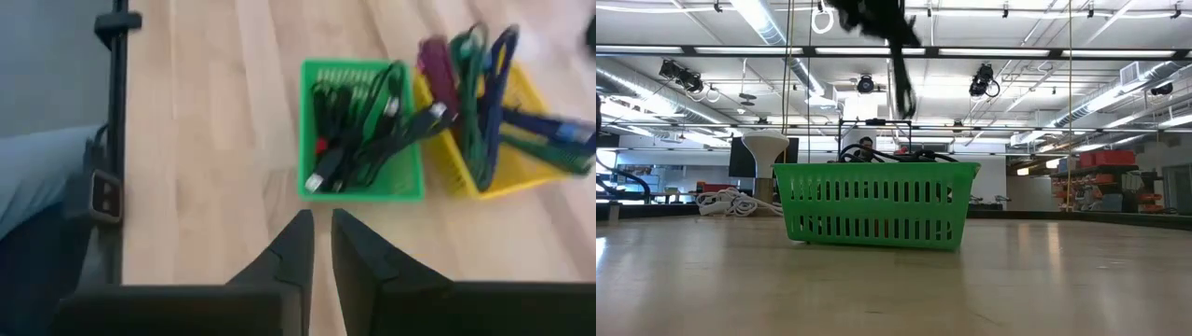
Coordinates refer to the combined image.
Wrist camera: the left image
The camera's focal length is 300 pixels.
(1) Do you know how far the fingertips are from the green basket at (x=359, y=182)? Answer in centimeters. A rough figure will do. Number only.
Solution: 18
